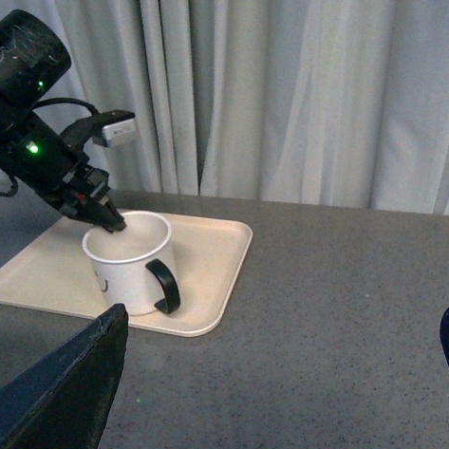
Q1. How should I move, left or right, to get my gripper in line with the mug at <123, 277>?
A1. Left

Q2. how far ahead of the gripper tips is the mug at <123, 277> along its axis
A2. 23.8 centimeters

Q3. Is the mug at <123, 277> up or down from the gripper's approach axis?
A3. Down

